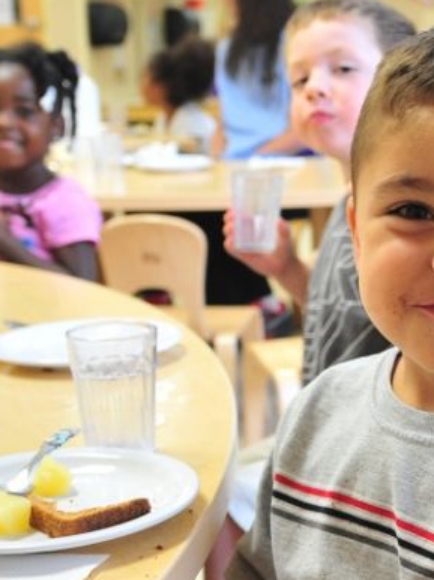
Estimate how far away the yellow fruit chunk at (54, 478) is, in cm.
111.9
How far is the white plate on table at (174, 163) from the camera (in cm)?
403.9
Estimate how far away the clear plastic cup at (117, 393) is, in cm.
126.7
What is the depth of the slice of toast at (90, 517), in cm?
102.1
